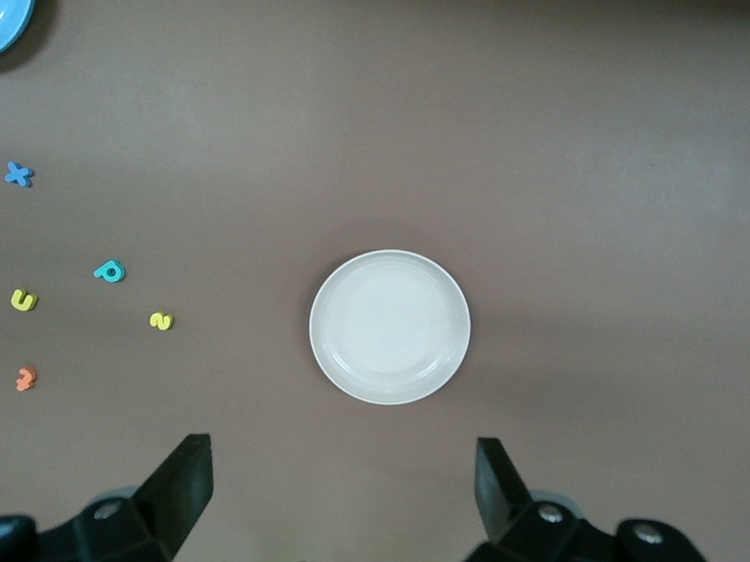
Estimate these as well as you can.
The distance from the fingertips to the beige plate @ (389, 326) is 414 millimeters.
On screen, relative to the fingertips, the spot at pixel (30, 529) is lower.
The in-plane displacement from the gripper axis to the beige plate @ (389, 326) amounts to 30 millimeters right and 43 millimeters down.
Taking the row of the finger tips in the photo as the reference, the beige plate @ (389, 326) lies above it.
